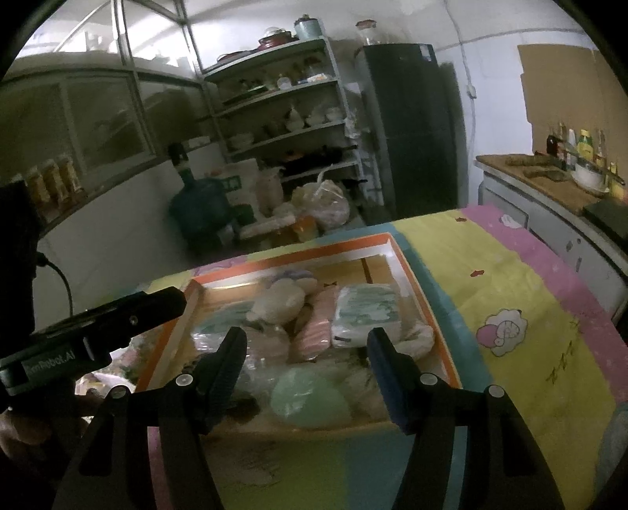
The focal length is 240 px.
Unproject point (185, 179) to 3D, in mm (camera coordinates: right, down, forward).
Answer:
(-521, -375, 872)

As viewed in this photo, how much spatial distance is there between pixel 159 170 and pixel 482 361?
120.7 centimetres

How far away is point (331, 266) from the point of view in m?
0.318

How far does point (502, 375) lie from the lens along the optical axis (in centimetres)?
13.6

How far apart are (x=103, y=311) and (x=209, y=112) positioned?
209.6cm

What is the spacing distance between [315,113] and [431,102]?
0.888m

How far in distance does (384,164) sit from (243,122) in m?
1.212

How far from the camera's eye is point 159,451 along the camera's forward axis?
0.493 feet

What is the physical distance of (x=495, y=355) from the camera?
0.152 metres

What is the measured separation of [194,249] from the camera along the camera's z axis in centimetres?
102.7

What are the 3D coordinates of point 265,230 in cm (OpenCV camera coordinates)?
(-17.7, -15.3, 97.4)

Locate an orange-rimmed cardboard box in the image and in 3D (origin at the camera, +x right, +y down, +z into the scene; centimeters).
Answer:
[408, 275], at (10.2, 0.7, 23.3)

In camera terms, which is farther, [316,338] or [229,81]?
[229,81]

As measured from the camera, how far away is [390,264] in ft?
0.942

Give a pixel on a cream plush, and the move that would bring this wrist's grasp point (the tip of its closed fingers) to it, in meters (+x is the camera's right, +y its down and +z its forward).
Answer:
(281, 302), offset (-0.027, -0.005, 0.091)

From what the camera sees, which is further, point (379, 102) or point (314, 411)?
point (379, 102)

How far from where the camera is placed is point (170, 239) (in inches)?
35.43

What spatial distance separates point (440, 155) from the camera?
1536 mm

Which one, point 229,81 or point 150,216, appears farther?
point 229,81
